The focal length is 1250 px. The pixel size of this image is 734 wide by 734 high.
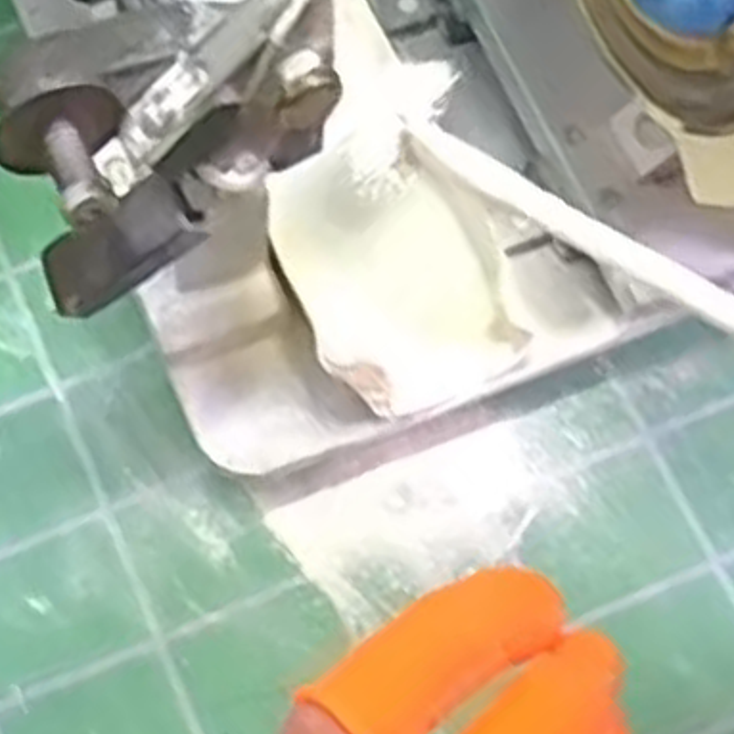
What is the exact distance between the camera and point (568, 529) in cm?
33.5

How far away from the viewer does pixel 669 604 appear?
330mm

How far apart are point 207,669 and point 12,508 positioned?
6.8 cm

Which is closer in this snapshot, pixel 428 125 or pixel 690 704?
pixel 428 125

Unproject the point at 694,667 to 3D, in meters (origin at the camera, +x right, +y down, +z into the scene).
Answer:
(0.084, 0.077, 0.323)

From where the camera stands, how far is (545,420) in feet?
1.141

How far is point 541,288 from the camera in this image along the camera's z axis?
336 mm

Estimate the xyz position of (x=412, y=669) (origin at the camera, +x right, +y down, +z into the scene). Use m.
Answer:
(0.008, 0.053, 0.214)

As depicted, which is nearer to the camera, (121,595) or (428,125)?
(428,125)

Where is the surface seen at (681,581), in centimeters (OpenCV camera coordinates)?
(8.2, 5.7, 33.3)

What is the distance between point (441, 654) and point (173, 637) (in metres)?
0.117

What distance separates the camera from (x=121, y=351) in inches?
13.55

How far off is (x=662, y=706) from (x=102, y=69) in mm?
208

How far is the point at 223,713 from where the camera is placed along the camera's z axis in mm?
308

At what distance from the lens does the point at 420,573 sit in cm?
32.7

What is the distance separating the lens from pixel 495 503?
0.335 m

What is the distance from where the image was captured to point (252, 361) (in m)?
0.322

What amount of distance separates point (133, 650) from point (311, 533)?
56 millimetres

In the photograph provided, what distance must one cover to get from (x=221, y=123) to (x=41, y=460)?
0.137m

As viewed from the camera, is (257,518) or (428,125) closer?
(428,125)
